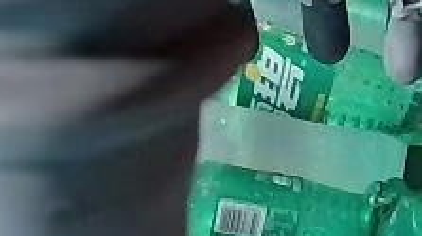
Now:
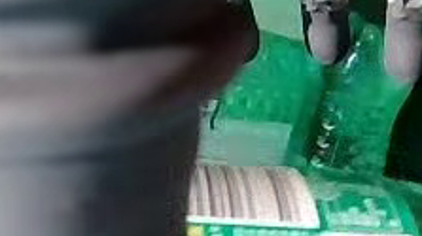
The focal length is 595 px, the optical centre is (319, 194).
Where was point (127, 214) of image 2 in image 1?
on the gripper
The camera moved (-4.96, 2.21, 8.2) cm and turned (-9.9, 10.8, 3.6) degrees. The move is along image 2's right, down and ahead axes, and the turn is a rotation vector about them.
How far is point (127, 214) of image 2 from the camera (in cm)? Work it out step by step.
Match in image 1: it moves with the camera, so can't triangulate
Depth by eye ≈ 6.3 cm
